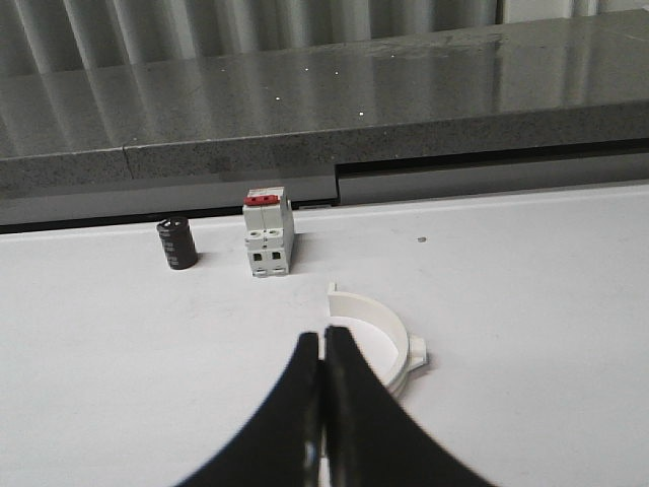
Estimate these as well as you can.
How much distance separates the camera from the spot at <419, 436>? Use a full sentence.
Along the camera's viewing axis, the spot at <419, 436> is 7.2 cm out.

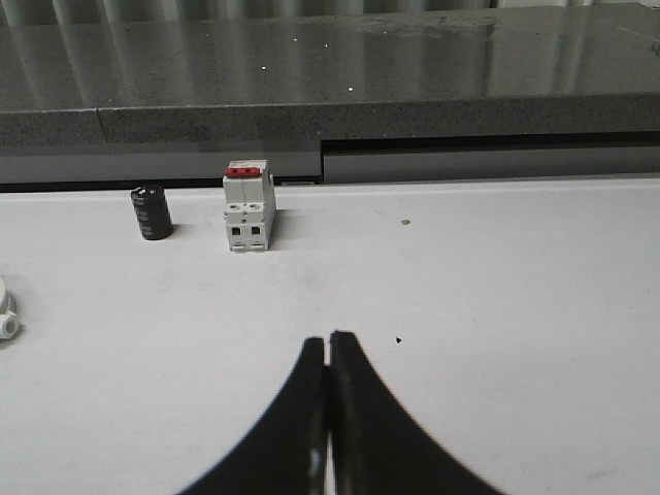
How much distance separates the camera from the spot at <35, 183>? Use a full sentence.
Along the camera's viewing axis, the spot at <35, 183> is 59.5 cm out.

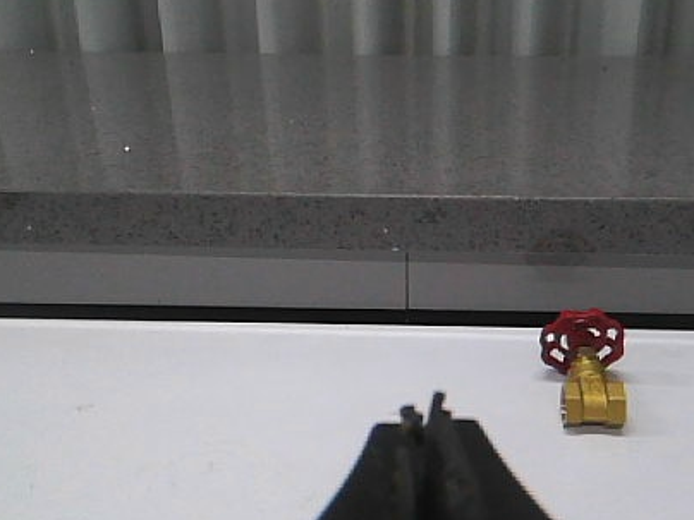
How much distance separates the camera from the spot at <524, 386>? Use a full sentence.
Along the camera's viewing axis, the spot at <524, 386> is 51.5 cm out.

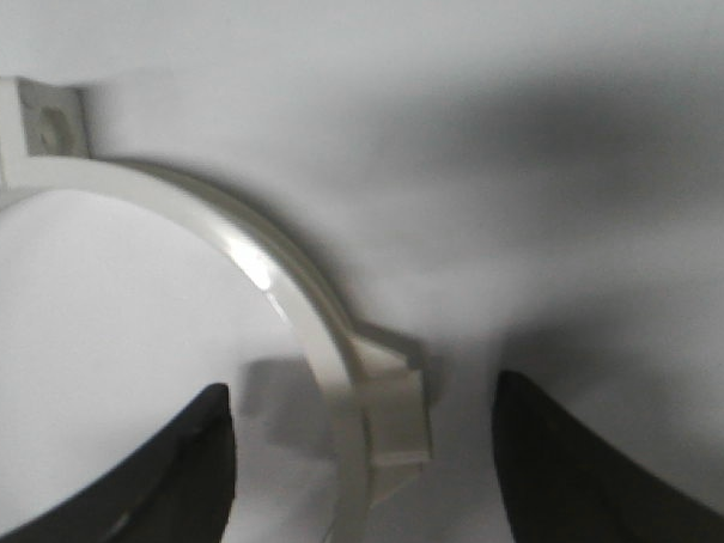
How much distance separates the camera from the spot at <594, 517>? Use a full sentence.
Along the camera's viewing axis, the spot at <594, 517> is 7.3 cm out.

